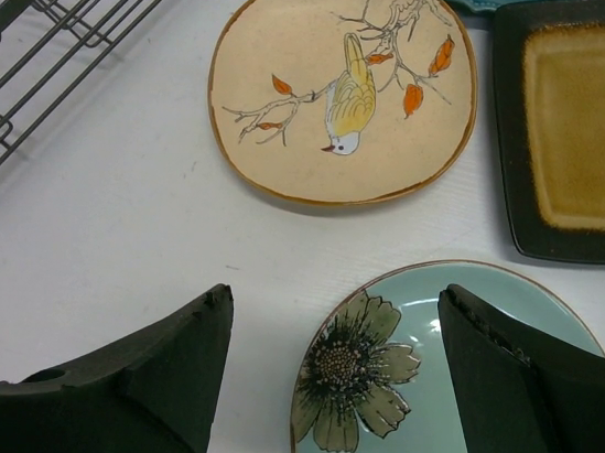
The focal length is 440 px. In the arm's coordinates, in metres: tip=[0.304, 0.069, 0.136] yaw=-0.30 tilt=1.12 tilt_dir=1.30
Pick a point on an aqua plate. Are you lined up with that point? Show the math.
Aqua plate: at (375, 417)
Where the gripper would land if lowered straight down: (352, 320)
Gap right in the image ≈ 0.013 m
Gap up in the image ≈ -0.060 m
Image right, in the arm's axes = (cos(yaw), sin(yaw)) = (cos(-0.30), sin(-0.30)) = (0.955, -0.296)
Image up, in the arm's axes = (-sin(yaw), cos(yaw)) = (0.296, 0.955)
Move = gap right * image right + gap up * image up = 0.013 * (0.955, -0.296) + (-0.060) * (0.296, 0.955) = (-0.005, -0.061) m
Goal = tip + move = (0.304, 0.069) + (-0.005, -0.061) = (0.299, 0.008) m
Distance to move = sqrt((-0.005)^2 + (-0.061)^2) = 0.061 m
Lined up (within 0.02 m)? 0.061 >= 0.02, so no
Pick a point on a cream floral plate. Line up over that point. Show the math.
Cream floral plate: at (343, 90)
Where the gripper would land if lowered straight down: (352, 320)
Gap right in the image ≈ -0.004 m
Gap up in the image ≈ 0.176 m
Image right, in the arm's axes = (cos(yaw), sin(yaw)) = (cos(-0.30), sin(-0.30)) = (0.955, -0.296)
Image up, in the arm's axes = (-sin(yaw), cos(yaw)) = (0.296, 0.955)
Move = gap right * image right + gap up * image up = -0.004 * (0.955, -0.296) + 0.176 * (0.296, 0.955) = (0.048, 0.169) m
Goal = tip + move = (0.304, 0.069) + (0.048, 0.169) = (0.352, 0.238) m
Distance to move = sqrt(0.048^2 + 0.169^2) = 0.176 m
Lined up before moving (within 0.02 m)? 0.176 >= 0.02, so no
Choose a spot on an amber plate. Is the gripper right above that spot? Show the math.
Amber plate: at (591, 69)
Where the gripper would land if lowered straight down: (352, 320)
Gap right in the image ≈ 0.180 m
Gap up in the image ≈ 0.179 m
Image right, in the arm's axes = (cos(yaw), sin(yaw)) = (cos(-0.30), sin(-0.30)) = (0.955, -0.296)
Image up, in the arm's axes = (-sin(yaw), cos(yaw)) = (0.296, 0.955)
Move = gap right * image right + gap up * image up = 0.180 * (0.955, -0.296) + 0.179 * (0.296, 0.955) = (0.225, 0.118) m
Goal = tip + move = (0.304, 0.069) + (0.225, 0.118) = (0.529, 0.187) m
Distance to move = sqrt(0.225^2 + 0.118^2) = 0.254 m
Lined up (within 0.02 m)? 0.254 >= 0.02, so no
